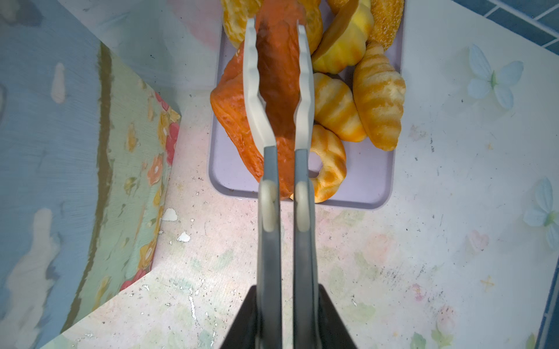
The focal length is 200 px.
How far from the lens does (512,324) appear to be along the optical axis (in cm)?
33.1

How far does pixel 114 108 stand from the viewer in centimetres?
15.0

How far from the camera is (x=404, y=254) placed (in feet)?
1.021

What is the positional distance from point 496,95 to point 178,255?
1.841 ft

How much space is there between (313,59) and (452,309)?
42.3cm

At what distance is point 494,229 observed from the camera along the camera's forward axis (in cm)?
32.8

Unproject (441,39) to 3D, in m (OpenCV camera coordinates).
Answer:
(0.257, -0.221, 0.323)

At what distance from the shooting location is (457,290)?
0.320 metres

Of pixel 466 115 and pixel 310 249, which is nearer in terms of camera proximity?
pixel 310 249

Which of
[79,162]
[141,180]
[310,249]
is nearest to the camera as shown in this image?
[310,249]

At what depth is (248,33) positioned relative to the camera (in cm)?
12.4

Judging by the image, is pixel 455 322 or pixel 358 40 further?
pixel 455 322

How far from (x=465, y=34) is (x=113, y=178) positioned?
523 mm

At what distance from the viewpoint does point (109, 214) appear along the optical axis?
0.536 feet

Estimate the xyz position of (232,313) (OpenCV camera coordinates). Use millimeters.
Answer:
(-75, 176, 283)

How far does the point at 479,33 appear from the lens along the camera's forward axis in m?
0.330

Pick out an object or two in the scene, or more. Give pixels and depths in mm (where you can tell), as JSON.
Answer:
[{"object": "ring bun", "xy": [328, 163]}, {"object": "lavender tray", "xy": [362, 187], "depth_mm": 302}, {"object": "striped croissant", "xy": [378, 99], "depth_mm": 246}, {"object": "long dark-orange loaf", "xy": [278, 90]}, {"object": "yellow wedge", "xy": [344, 39], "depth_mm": 236}]

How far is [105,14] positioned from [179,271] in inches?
13.66
